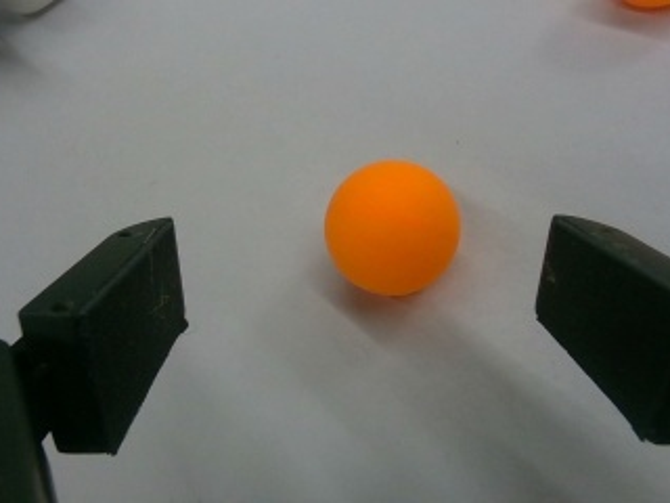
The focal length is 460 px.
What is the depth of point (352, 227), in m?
0.13
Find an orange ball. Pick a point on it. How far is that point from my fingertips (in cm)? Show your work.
Where the fingertips would meet: at (363, 286), depth ~ 11.2 cm
Orange ball: at (392, 214), depth ~ 12.3 cm
Forward = object depth - fingertip depth = 12.3 - 11.2 = 1.1 cm
Right of the fingertips ~ 0.9 cm
Down from the fingertips ~ -1.8 cm
Total distance = sqrt(forward**2 + right**2 + down**2) = sqrt(1.1**2 + 0.9**2 + (-1.8)**2) = 2.3 cm
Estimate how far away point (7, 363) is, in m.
0.07
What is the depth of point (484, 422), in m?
0.12
